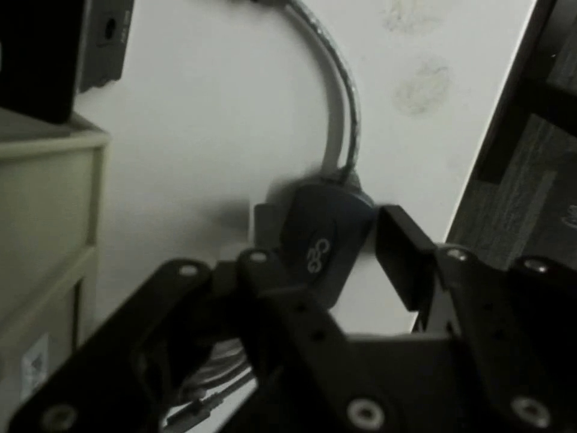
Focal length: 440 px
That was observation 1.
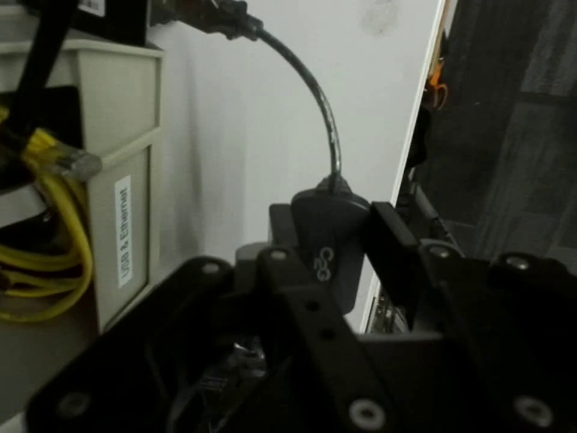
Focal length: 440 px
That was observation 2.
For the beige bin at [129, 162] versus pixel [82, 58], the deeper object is the beige bin at [129, 162].
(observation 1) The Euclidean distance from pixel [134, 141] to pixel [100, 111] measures 1.7 cm.
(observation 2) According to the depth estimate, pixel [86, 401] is 7.6 cm from the camera.
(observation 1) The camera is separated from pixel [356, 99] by 15.4 cm.
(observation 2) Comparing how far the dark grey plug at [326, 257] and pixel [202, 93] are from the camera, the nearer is the dark grey plug at [326, 257].
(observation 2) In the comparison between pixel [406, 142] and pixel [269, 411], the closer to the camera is pixel [269, 411].
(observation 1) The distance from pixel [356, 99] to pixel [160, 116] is 7.3 cm.
